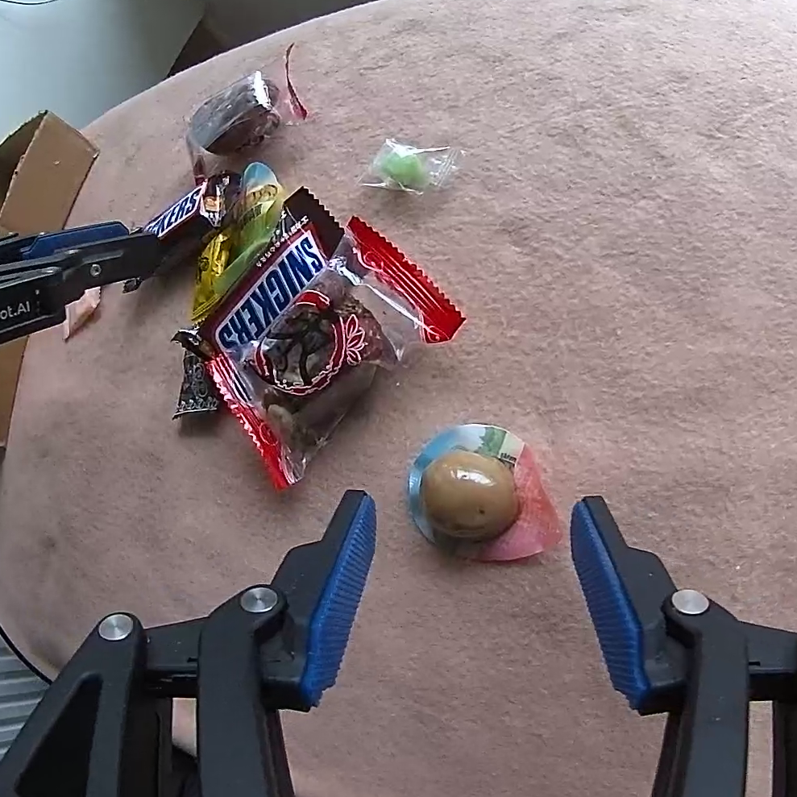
Input: Can the hand, opened 6 centimetres, get around the brown egg? Write 1 for yes and 0 for no.
Output: 1
